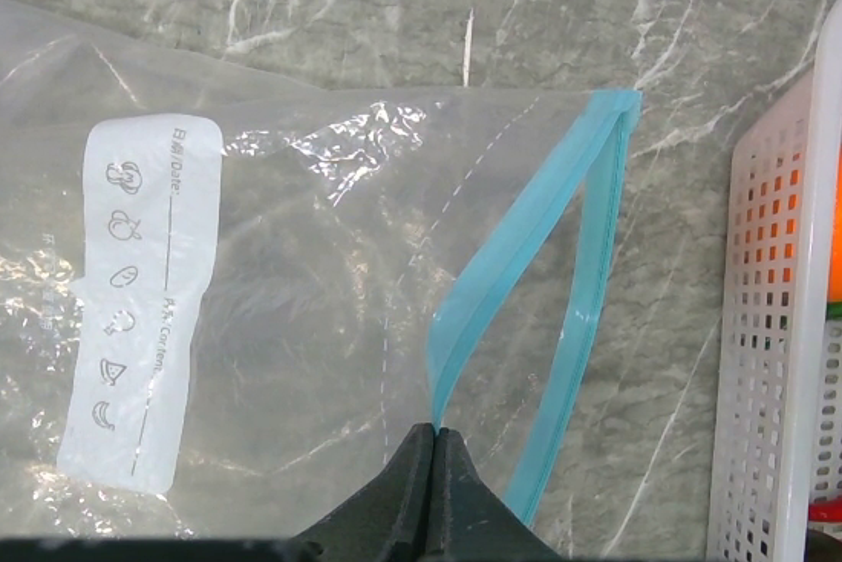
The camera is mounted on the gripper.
- Give me the range from the camera to the label. Answer in cm.
- Roughly 26.5 cm.
- Can you tell how far the basket is from the camera? Answer in cm.
- That's 23.4 cm.
